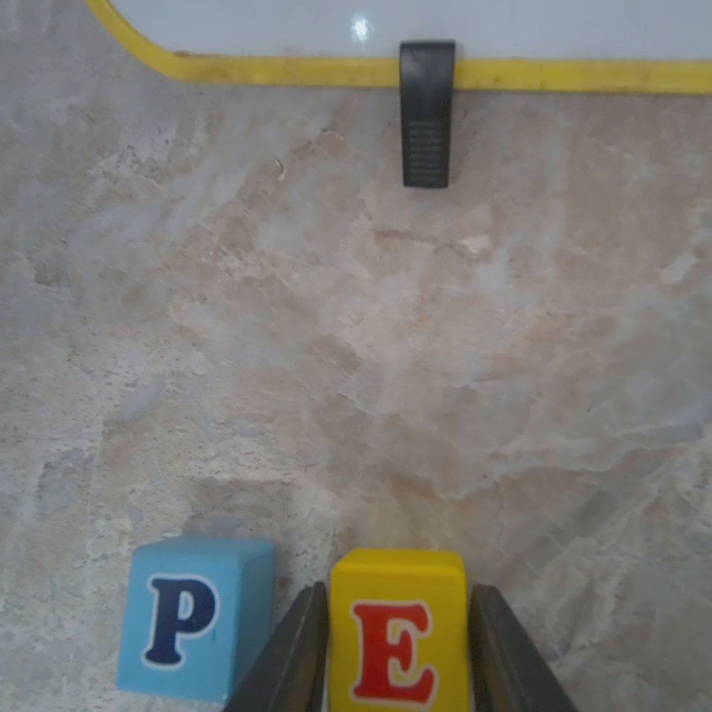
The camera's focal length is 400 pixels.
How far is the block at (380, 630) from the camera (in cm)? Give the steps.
Real size: about 2.8 cm
Edge pixels: (330, 630), (466, 630)
Size in pixels = 466 - 330 = 136 px
Distance = focal length * real size / size in pixels = 400 * 2.8 / 136 = 8.2 cm
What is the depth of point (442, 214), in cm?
12.2
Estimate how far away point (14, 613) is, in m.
0.118
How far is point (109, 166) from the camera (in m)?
0.142
